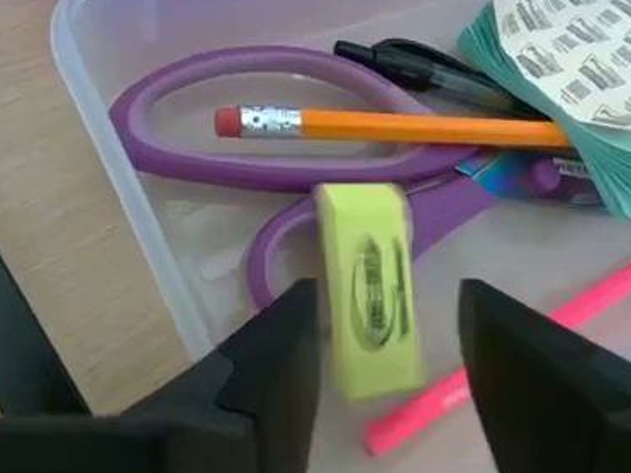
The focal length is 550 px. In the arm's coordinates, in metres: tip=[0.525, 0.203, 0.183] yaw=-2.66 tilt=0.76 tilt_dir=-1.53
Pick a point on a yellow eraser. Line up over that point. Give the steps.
Yellow eraser: at (362, 207)
Where the gripper would land: (363, 315)
Error right in the image ≈ -0.002 m
Error up in the image ≈ 0.025 m
Image right, in the arm's axes = (cos(yaw), sin(yaw)) = (cos(-2.66), sin(-2.66)) = (-0.886, -0.463)
Image up, in the arm's axes = (-sin(yaw), cos(yaw)) = (0.463, -0.886)
Move = error right * image right + error up * image up = -0.002 * (-0.886, -0.463) + 0.025 * (0.463, -0.886) = (0.013, -0.021) m
New position = tip + move = (0.525, 0.203) + (0.013, -0.021) = (0.538, 0.182) m
Distance to move = sqrt(0.013^2 + (-0.021)^2) = 0.025 m
Lined up already (within 0.02 m)? 0.025 >= 0.02, so no
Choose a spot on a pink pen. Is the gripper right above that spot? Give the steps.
Pink pen: at (445, 397)
Where the gripper would land: (363, 315)
Error right in the image ≈ 0.026 m
Error up in the image ≈ -0.017 m
Image right, in the arm's axes = (cos(yaw), sin(yaw)) = (cos(-2.66), sin(-2.66)) = (-0.886, -0.463)
Image up, in the arm's axes = (-sin(yaw), cos(yaw)) = (0.463, -0.886)
Move = error right * image right + error up * image up = 0.026 * (-0.886, -0.463) + (-0.017) * (0.463, -0.886) = (-0.031, 0.003) m
New position = tip + move = (0.525, 0.203) + (-0.031, 0.003) = (0.494, 0.206) m
Distance to move = sqrt((-0.031)^2 + 0.003^2) = 0.031 m
Lined up (within 0.02 m)? 0.031 >= 0.02, so no
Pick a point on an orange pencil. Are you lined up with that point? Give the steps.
Orange pencil: at (256, 122)
Where the gripper would land: (363, 315)
Error right in the image ≈ -0.027 m
Error up in the image ≈ 0.041 m
Image right, in the arm's axes = (cos(yaw), sin(yaw)) = (cos(-2.66), sin(-2.66)) = (-0.886, -0.463)
Image up, in the arm's axes = (-sin(yaw), cos(yaw)) = (0.463, -0.886)
Move = error right * image right + error up * image up = -0.027 * (-0.886, -0.463) + 0.041 * (0.463, -0.886) = (0.043, -0.024) m
New position = tip + move = (0.525, 0.203) + (0.043, -0.024) = (0.568, 0.179) m
Distance to move = sqrt(0.043^2 + (-0.024)^2) = 0.049 m
Lined up (within 0.02 m)? 0.049 >= 0.02, so no
